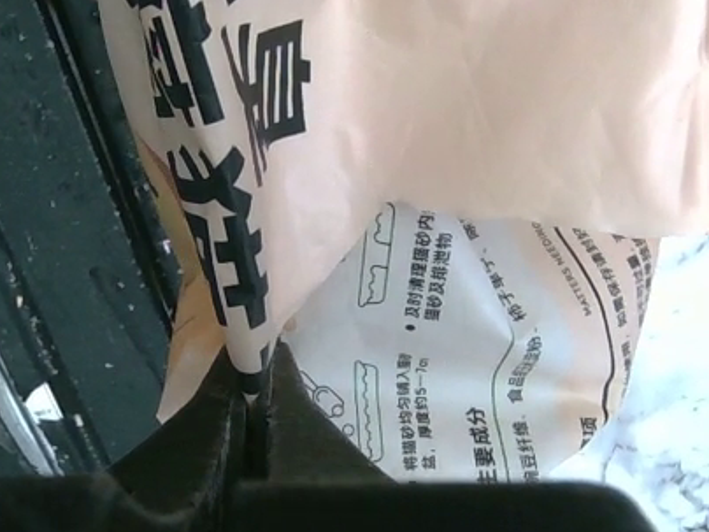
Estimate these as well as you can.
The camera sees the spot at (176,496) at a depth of 3 in.
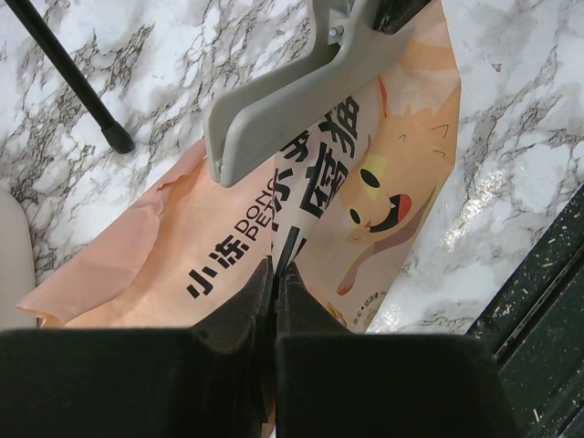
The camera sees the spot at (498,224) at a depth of 11 in.
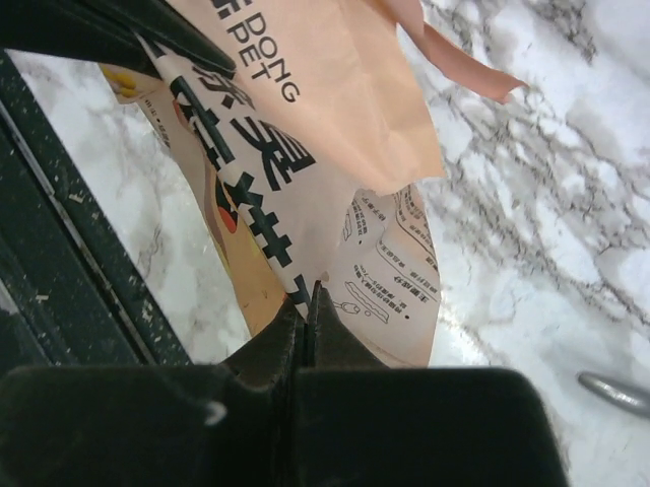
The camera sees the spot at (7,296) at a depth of 12 in.
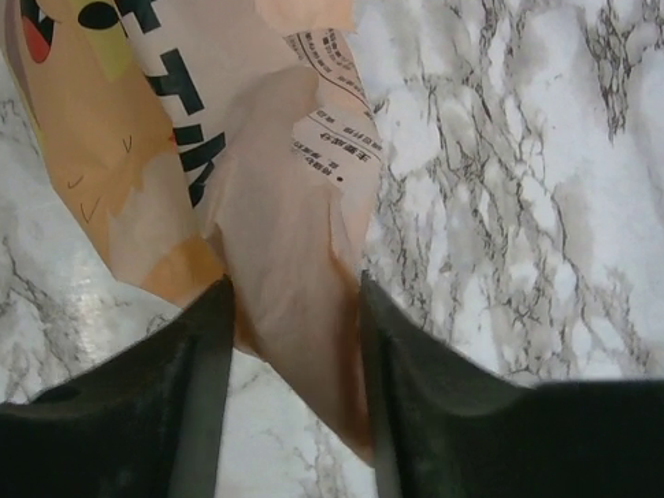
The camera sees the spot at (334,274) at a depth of 5 in.
